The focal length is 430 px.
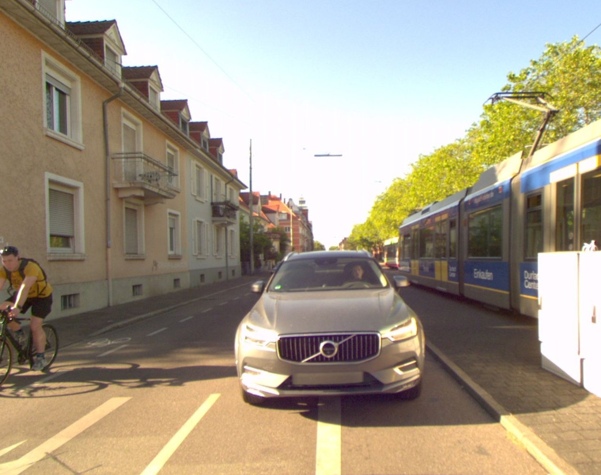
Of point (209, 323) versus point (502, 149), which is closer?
point (209, 323)

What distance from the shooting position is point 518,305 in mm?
7846

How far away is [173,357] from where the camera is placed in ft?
25.2

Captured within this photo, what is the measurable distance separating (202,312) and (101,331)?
414 centimetres

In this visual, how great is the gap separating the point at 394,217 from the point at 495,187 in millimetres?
62531

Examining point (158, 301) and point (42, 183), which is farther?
point (158, 301)

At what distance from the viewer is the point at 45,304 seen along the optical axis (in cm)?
642

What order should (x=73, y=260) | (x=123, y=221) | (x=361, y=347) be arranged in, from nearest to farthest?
1. (x=361, y=347)
2. (x=73, y=260)
3. (x=123, y=221)

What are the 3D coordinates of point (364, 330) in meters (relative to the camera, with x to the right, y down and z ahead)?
(0.61, 0.88, 3.98)

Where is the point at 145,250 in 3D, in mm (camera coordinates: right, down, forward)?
(-6072, 544, 17373)

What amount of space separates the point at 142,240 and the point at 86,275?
13.5 feet

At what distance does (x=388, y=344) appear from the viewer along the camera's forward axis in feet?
12.2

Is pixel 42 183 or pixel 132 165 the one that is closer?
pixel 42 183

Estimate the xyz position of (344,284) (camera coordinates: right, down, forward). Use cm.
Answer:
(77, 82, 727)

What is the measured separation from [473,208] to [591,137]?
14.5 ft

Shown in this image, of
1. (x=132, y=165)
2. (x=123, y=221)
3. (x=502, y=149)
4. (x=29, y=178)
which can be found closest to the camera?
(x=29, y=178)

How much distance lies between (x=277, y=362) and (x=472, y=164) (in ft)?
136

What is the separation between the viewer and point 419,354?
4.01 metres

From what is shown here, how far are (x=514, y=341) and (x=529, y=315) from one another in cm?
56

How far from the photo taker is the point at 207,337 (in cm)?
956

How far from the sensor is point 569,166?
20.4 ft

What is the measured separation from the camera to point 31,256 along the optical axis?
35.7 ft

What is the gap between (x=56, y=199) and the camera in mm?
12322
